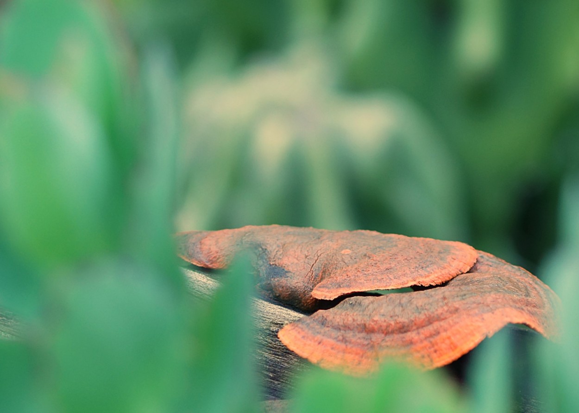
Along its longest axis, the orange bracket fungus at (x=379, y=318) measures 8 cm.
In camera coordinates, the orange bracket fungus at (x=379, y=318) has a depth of 16 cm.
